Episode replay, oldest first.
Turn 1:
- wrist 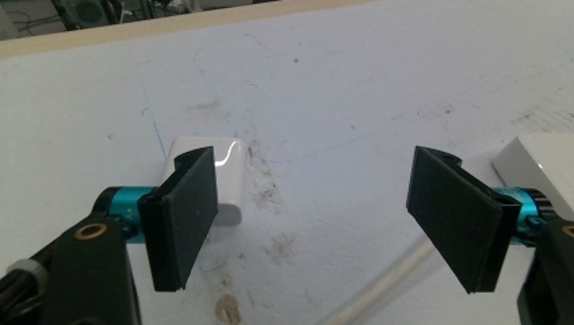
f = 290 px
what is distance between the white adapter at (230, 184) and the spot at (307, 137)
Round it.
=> Measured in 3D, the distance from the white adapter at (230, 184) to the spot at (307, 137) is 3 inches.
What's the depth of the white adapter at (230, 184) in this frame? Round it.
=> Looking through the camera, the white adapter at (230, 184) is about 7 inches away.
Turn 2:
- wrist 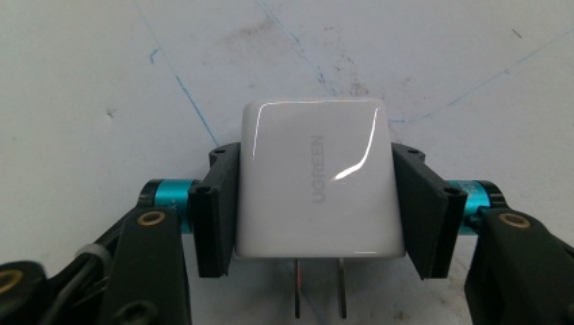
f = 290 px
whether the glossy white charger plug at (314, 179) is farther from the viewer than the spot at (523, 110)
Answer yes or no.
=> no
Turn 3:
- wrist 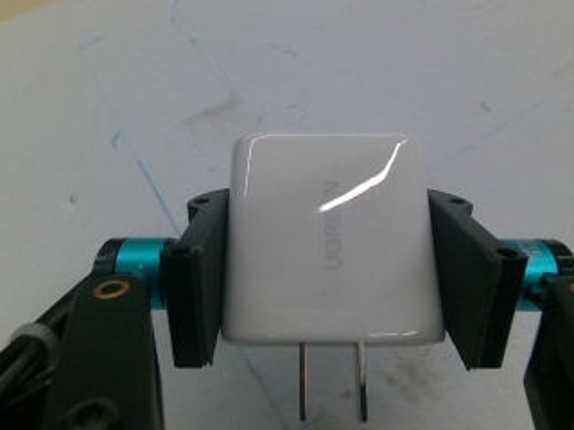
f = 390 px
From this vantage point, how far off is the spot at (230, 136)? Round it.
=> The spot at (230, 136) lies at roughly 7 inches from the camera.
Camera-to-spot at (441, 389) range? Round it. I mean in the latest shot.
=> The distance from the camera to the spot at (441, 389) is 5 inches.
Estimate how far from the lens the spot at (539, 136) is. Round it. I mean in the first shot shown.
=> The distance from the camera to the spot at (539, 136) comes out to 8 inches.
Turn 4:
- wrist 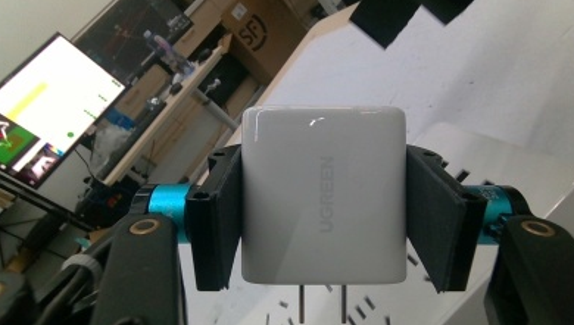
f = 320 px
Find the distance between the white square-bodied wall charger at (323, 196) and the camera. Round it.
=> Along the camera's viewing axis, the white square-bodied wall charger at (323, 196) is 4 inches out.
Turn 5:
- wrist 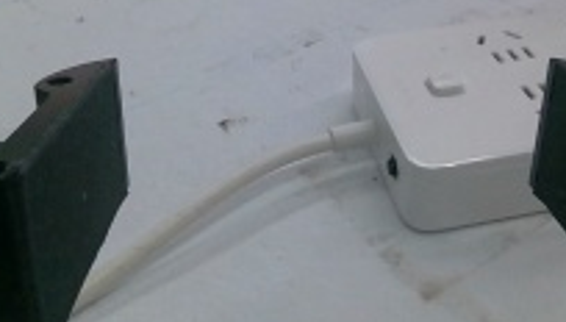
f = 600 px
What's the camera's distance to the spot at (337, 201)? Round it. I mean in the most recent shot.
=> The image puts the spot at (337, 201) at a depth of 9 inches.
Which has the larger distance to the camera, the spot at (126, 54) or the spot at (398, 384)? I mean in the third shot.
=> Depth comparison of the spot at (126, 54) and the spot at (398, 384): the farther is the spot at (126, 54).
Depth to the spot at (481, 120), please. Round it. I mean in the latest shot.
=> The depth at the spot at (481, 120) is 8 inches.
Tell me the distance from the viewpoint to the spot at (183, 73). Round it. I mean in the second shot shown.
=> The distance between the lens and the spot at (183, 73) is 5 inches.
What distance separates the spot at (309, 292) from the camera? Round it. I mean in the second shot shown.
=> The range from the camera to the spot at (309, 292) is 4 inches.
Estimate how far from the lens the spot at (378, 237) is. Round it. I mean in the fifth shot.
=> Seen from the camera, the spot at (378, 237) lies at a depth of 8 inches.
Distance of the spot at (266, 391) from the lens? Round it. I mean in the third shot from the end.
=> In camera coordinates, the spot at (266, 391) has a depth of 5 inches.
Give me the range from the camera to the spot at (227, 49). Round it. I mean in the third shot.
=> The range from the camera to the spot at (227, 49) is 8 inches.
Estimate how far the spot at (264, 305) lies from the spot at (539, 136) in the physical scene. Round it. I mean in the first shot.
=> The direct distance between the spot at (539, 136) and the spot at (264, 305) works out to 9 inches.
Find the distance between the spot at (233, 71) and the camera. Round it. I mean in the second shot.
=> Measured from the camera, the spot at (233, 71) is 5 inches away.
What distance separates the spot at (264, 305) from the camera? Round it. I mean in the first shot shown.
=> In camera coordinates, the spot at (264, 305) has a depth of 6 inches.
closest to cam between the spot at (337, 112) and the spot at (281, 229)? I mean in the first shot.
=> Of the spot at (337, 112) and the spot at (281, 229), the shallower in depth is the spot at (281, 229).
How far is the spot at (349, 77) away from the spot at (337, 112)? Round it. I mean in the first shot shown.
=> A straight line from the spot at (349, 77) to the spot at (337, 112) would be 2 inches long.
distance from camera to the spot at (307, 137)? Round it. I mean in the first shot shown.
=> The distance between the lens and the spot at (307, 137) is 9 inches.
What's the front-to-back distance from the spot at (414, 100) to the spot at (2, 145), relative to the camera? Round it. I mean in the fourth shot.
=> The spot at (2, 145) is farther from the camera than the spot at (414, 100) by 42 inches.
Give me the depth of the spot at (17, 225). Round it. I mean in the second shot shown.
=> Seen from the camera, the spot at (17, 225) lies at a depth of 4 inches.
